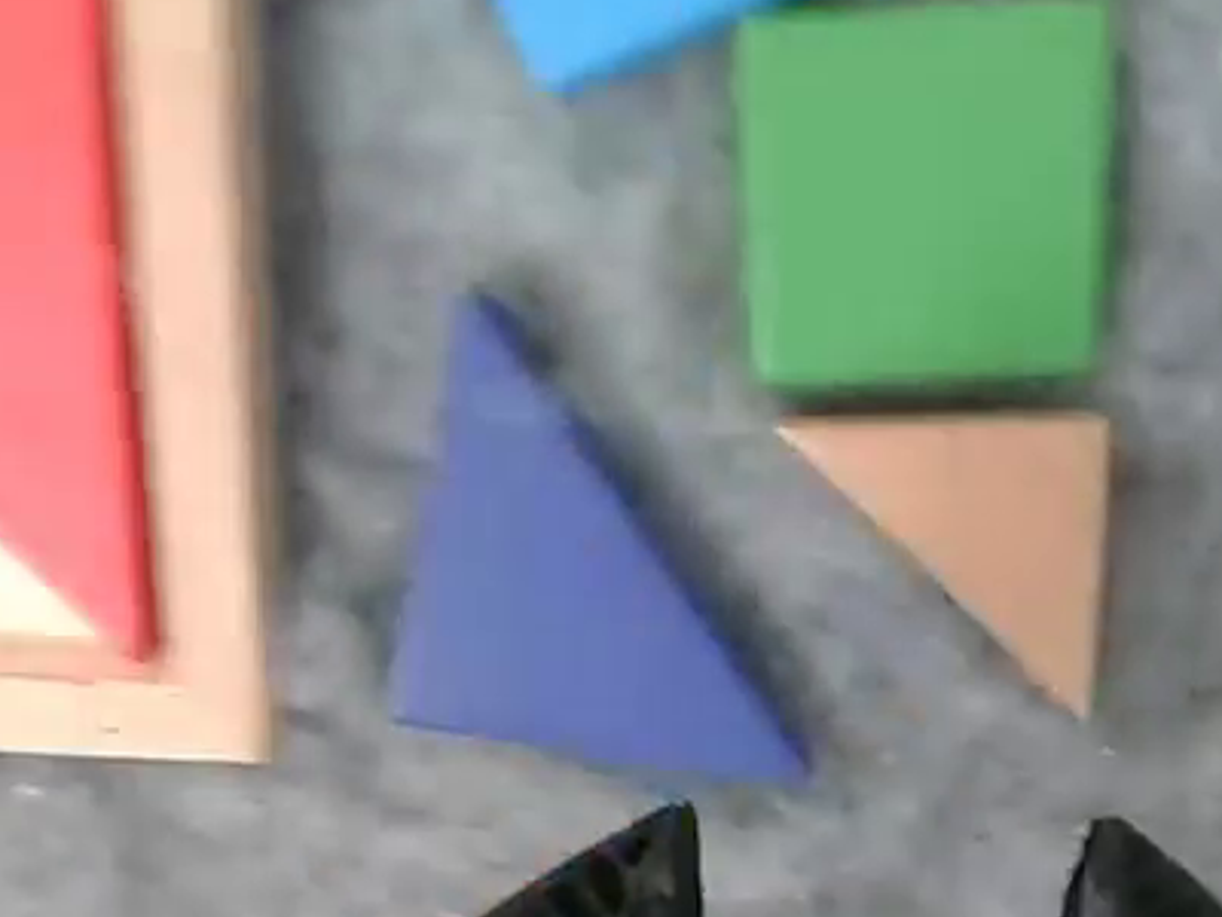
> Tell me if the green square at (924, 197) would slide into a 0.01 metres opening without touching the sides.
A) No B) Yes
A
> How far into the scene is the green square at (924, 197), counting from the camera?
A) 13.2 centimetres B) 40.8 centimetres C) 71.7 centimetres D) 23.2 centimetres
A
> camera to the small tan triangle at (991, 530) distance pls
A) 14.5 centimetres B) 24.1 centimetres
A
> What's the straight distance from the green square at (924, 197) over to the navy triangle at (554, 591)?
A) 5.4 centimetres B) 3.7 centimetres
A
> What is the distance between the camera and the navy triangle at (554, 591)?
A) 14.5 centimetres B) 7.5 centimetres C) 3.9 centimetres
A
